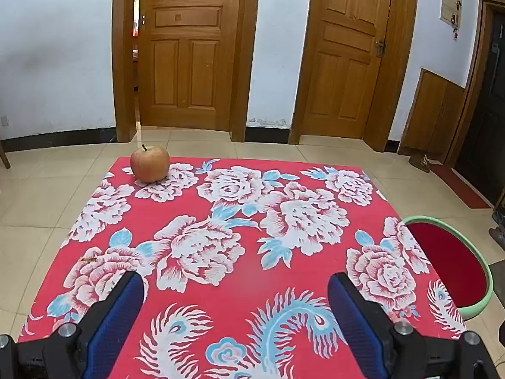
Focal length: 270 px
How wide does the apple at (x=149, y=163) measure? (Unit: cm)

~6.8 cm

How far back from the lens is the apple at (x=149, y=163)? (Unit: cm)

~42.3 cm

